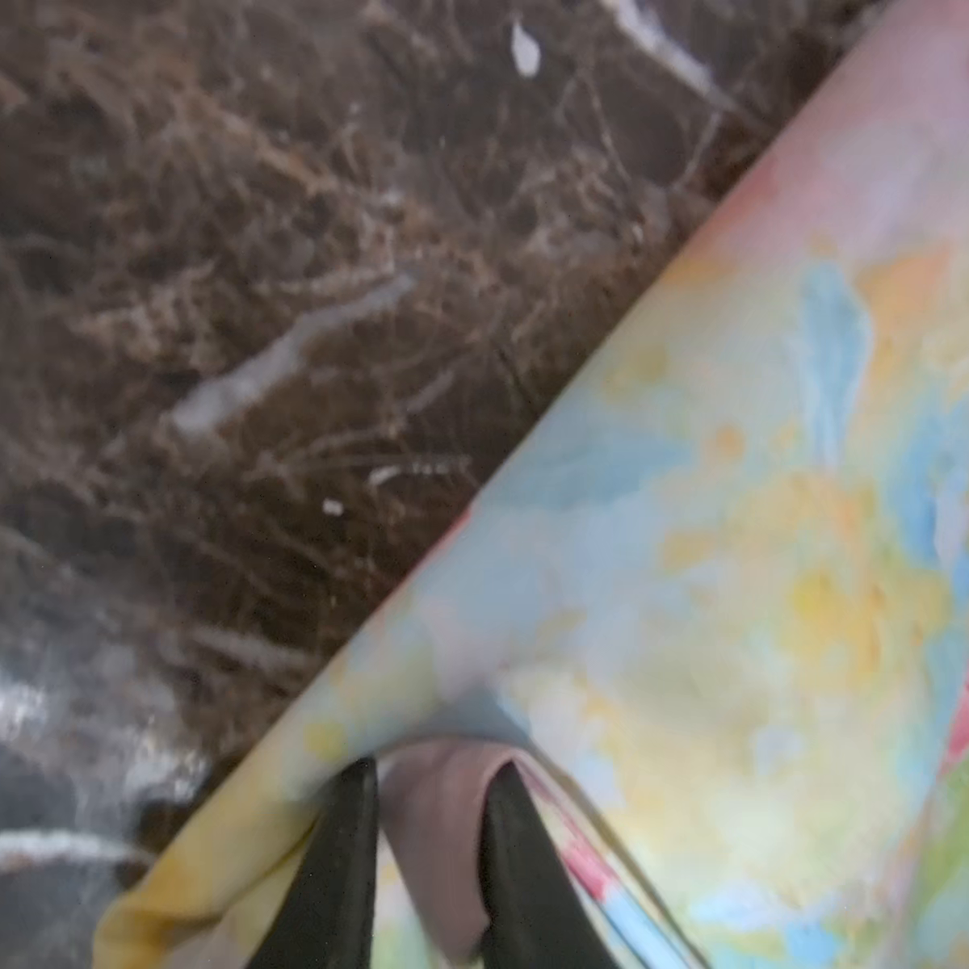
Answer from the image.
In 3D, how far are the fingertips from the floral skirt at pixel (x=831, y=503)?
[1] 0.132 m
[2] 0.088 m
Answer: [2] 0.088 m
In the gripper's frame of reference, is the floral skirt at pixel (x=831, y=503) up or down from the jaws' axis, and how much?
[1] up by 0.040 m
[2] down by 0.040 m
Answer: [1] up by 0.040 m
